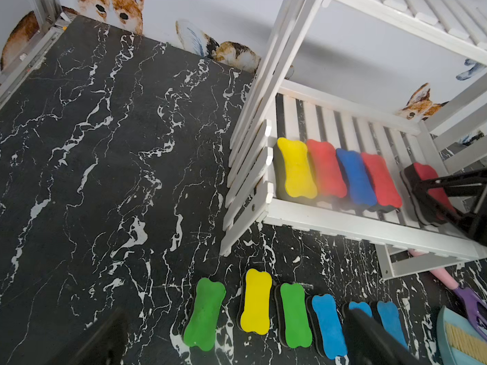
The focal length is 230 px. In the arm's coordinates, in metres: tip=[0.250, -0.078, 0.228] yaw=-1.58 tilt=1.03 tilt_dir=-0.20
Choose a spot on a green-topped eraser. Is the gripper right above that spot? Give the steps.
Green-topped eraser: at (210, 290)
Spot straight below the gripper: (183, 331)
Gap right in the image ≈ 0.029 m
Gap up in the image ≈ 0.042 m
Image right, in the arm's axes = (cos(yaw), sin(yaw)) = (cos(-1.58), sin(-1.58)) = (-0.009, -1.000)
Image up, in the arm's axes = (-sin(yaw), cos(yaw)) = (1.000, -0.009)
Move = gap right · image right + gap up · image up = 0.029 · (-0.009, -1.000) + 0.042 · (1.000, -0.009) = (0.042, -0.029) m
New position = tip + move = (0.250, -0.078) + (0.042, -0.029) = (0.292, -0.107) m
Distance to move = √(0.042² + (-0.029)²) = 0.051 m
Lined up (within 0.02 m)? 0.051 ≥ 0.02, so no
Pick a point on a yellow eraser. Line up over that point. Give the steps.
Yellow eraser: at (254, 320)
Spot straight below the gripper: (183, 331)
Gap right in the image ≈ 0.086 m
Gap up in the image ≈ 0.012 m
Image right, in the arm's axes = (cos(yaw), sin(yaw)) = (cos(-1.58), sin(-1.58)) = (-0.009, -1.000)
Image up, in the arm's axes = (-sin(yaw), cos(yaw)) = (1.000, -0.009)
Move = gap right · image right + gap up · image up = 0.086 · (-0.009, -1.000) + 0.012 · (1.000, -0.009) = (0.011, -0.086) m
New position = tip + move = (0.250, -0.078) + (0.011, -0.086) = (0.261, -0.164) m
Distance to move = √(0.011² + (-0.086)²) = 0.087 m
Lined up before moving (within 0.02 m)? 0.087 ≥ 0.02, so no
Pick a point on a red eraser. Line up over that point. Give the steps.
Red eraser: at (331, 186)
Spot straight below the gripper: (183, 331)
Gap right in the image ≈ 0.127 m
Gap up in the image ≈ 0.123 m
Image right, in the arm's axes = (cos(yaw), sin(yaw)) = (cos(-1.58), sin(-1.58)) = (-0.009, -1.000)
Image up, in the arm's axes = (-sin(yaw), cos(yaw)) = (1.000, -0.009)
Move = gap right · image right + gap up · image up = 0.127 · (-0.009, -1.000) + 0.123 · (1.000, -0.009) = (0.122, -0.128) m
New position = tip + move = (0.250, -0.078) + (0.122, -0.128) = (0.372, -0.206) m
Distance to move = √(0.122² + (-0.128)²) = 0.177 m
Lined up before moving (within 0.02 m)? 0.177 ≥ 0.02, so no
